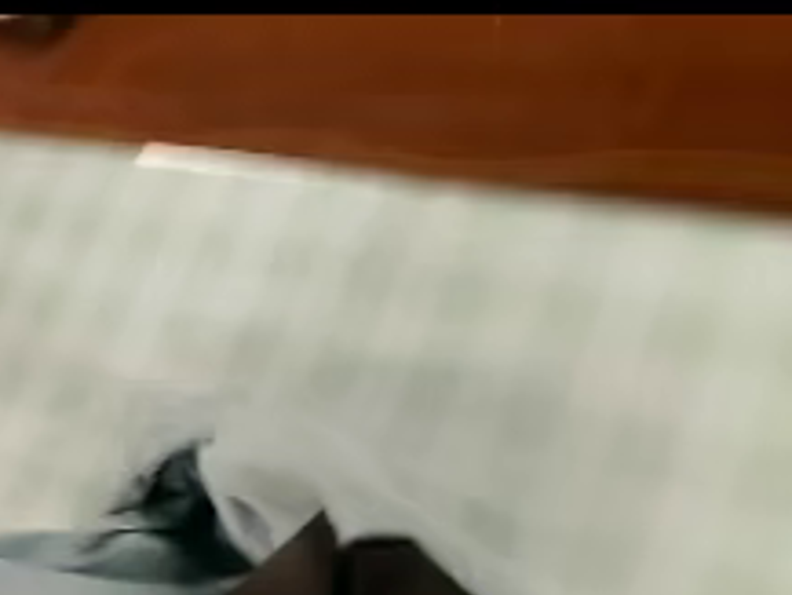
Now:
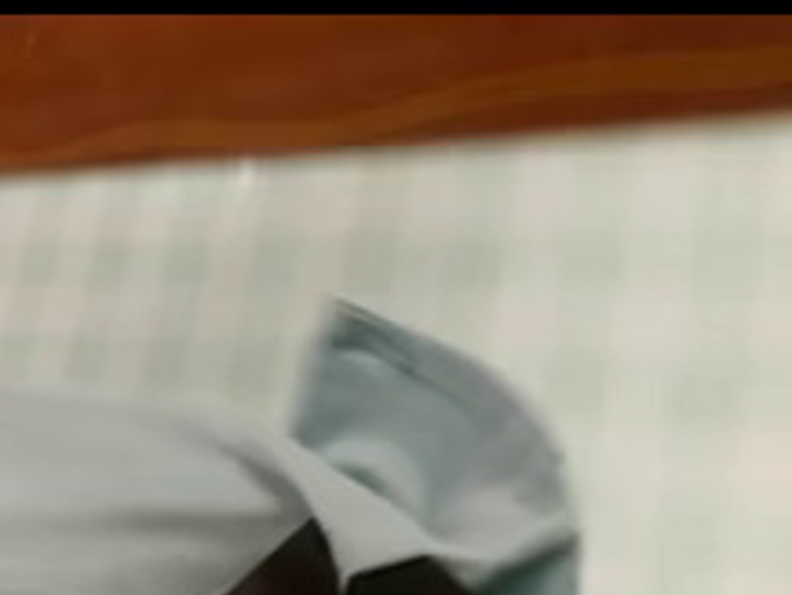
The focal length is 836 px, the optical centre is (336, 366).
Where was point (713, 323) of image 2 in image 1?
out of view
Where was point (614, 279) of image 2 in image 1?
out of view
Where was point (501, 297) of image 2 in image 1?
[709, 358]
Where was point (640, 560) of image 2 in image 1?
out of view
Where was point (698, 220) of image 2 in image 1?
out of view
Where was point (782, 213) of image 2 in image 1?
out of view
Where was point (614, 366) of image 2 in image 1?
out of view
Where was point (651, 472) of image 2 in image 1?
out of view
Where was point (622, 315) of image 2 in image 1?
out of view
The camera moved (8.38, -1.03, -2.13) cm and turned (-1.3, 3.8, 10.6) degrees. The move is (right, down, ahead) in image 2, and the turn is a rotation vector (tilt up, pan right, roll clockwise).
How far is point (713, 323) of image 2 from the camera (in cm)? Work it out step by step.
Match in image 1: out of view, so can't triangulate
Estimated depth ≈ 52.0 cm
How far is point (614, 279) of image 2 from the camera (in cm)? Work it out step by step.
Match in image 1: out of view, so can't triangulate
Estimated depth ≈ 55.1 cm
